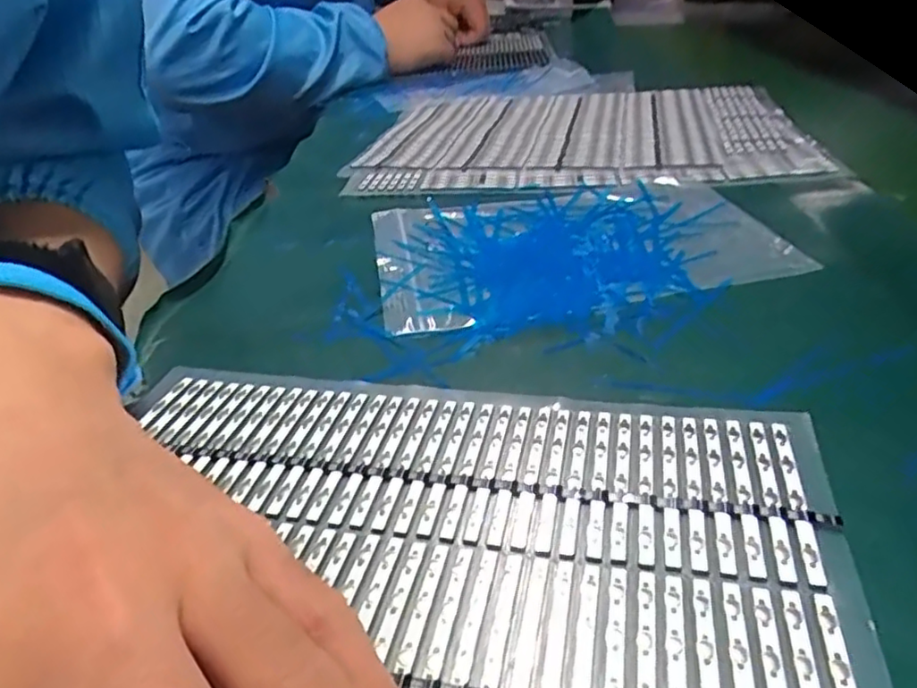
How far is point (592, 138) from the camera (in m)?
0.515
